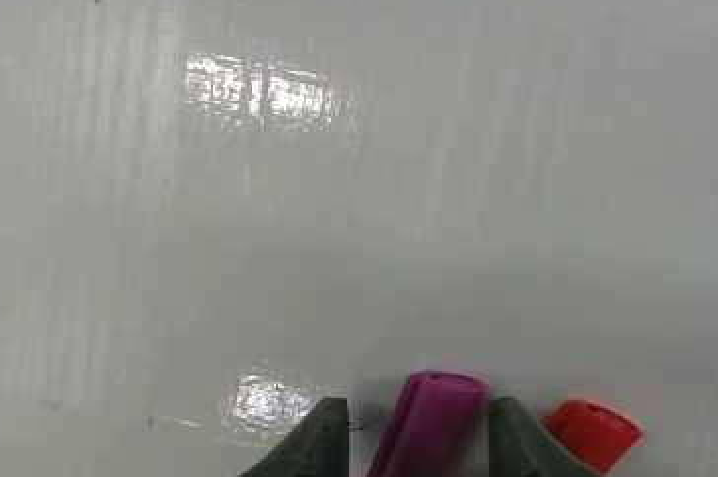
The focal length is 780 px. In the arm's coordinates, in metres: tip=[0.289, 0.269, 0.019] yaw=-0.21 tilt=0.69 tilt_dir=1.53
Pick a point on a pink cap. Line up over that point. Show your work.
Pink cap: pixel (438, 401)
Spot straight below the gripper: (417, 413)
Error right in the image: about 0.004 m
Error up in the image: about 0.004 m
Image right, in the arm's axes = (cos(yaw), sin(yaw)) = (cos(-0.21), sin(-0.21)) = (0.978, -0.208)
Image up, in the arm's axes = (-sin(yaw), cos(yaw)) = (0.208, 0.978)
Move = error right * image right + error up * image up = 0.004 * (0.978, -0.208) + 0.004 * (0.208, 0.978) = (0.005, 0.003) m
Target = tip + move = (0.289, 0.269) + (0.005, 0.003) = (0.294, 0.272) m
Length of the move = sqrt(0.005^2 + 0.003^2) = 0.006 m
Lined up before moving (within 0.02 m)? 0.006 < 0.02, so yes
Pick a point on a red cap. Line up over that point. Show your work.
Red cap: pixel (596, 434)
Spot straight below the gripper: (417, 413)
Error right in the image: about 0.034 m
Error up in the image: about -0.002 m
Image right, in the arm's axes = (cos(yaw), sin(yaw)) = (cos(-0.21), sin(-0.21)) = (0.978, -0.208)
Image up, in the arm's axes = (-sin(yaw), cos(yaw)) = (0.208, 0.978)
Move = error right * image right + error up * image up = 0.034 * (0.978, -0.208) + (-0.002) * (0.208, 0.978) = (0.033, -0.009) m
Target = tip + move = (0.289, 0.269) + (0.033, -0.009) = (0.322, 0.260) m
Length of the move = sqrt(0.033^2 + (-0.009)^2) = 0.034 m
Lined up before moving (within 0.02 m)? 0.034 >= 0.02, so no
